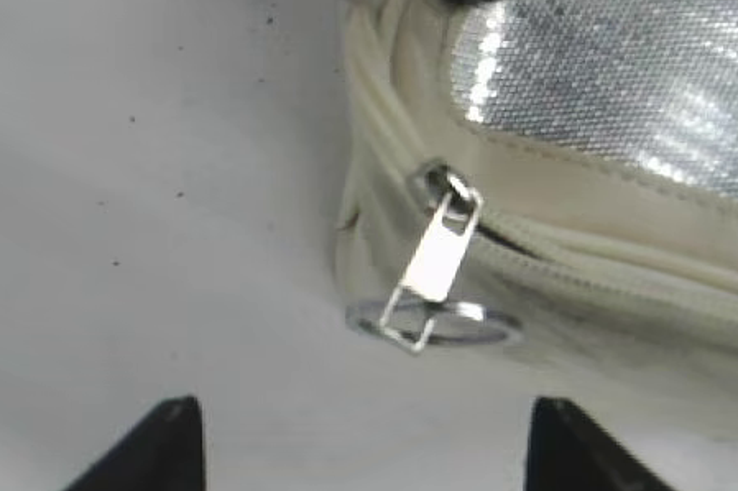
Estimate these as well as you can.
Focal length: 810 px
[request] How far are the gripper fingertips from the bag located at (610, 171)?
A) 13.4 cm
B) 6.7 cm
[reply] B) 6.7 cm
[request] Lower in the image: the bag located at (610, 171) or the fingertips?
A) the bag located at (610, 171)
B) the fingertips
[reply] B) the fingertips
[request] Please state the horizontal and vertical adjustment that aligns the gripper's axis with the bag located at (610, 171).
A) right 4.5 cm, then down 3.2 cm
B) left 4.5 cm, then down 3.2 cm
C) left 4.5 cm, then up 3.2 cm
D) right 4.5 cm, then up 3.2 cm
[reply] D) right 4.5 cm, then up 3.2 cm
